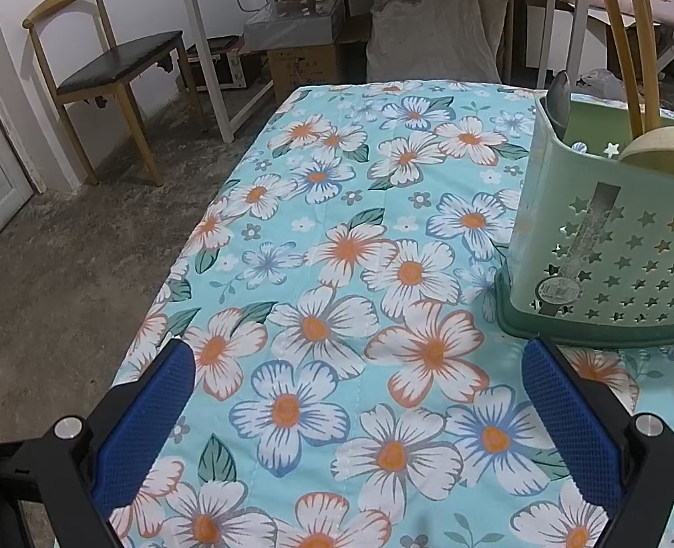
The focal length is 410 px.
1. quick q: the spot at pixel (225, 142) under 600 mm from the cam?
no
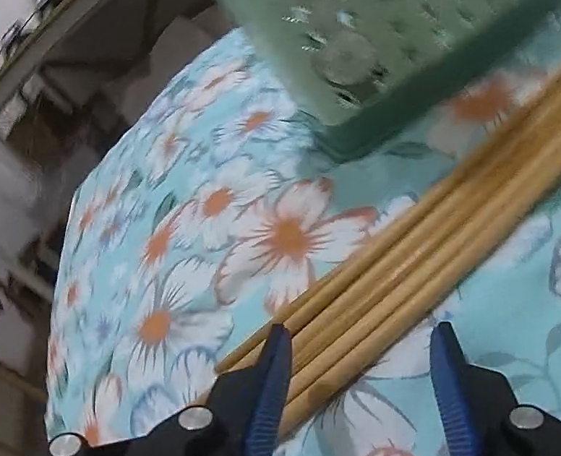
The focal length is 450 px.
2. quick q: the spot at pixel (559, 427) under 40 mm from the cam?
no
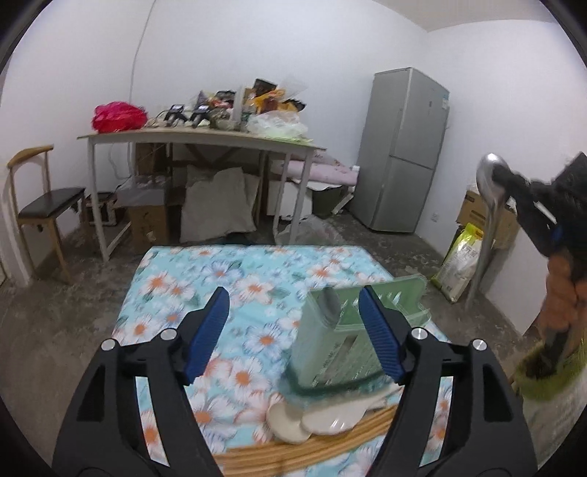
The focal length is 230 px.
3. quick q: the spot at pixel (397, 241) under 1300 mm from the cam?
no
